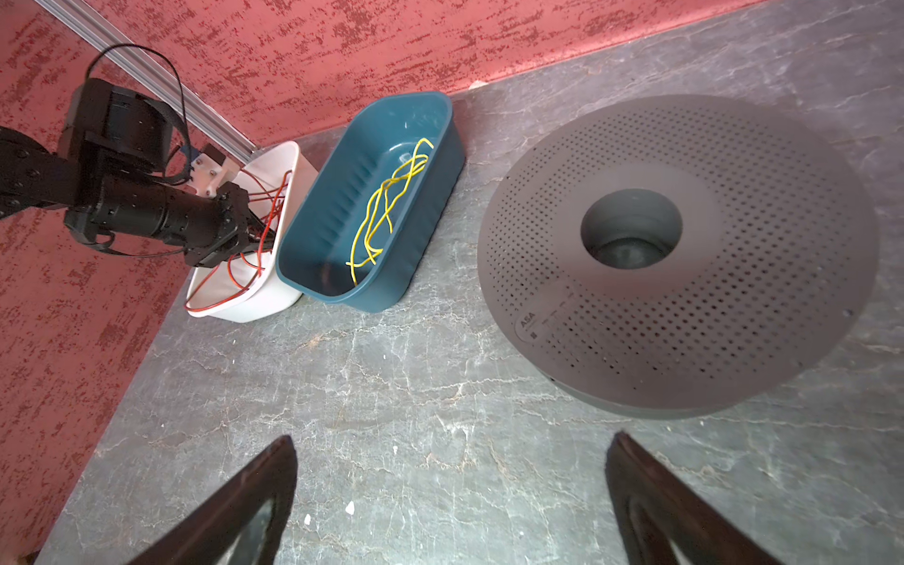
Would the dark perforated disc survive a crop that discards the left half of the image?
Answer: Yes.
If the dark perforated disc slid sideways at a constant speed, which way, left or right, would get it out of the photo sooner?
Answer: Right.
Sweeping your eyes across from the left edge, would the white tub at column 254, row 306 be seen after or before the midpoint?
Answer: Before.
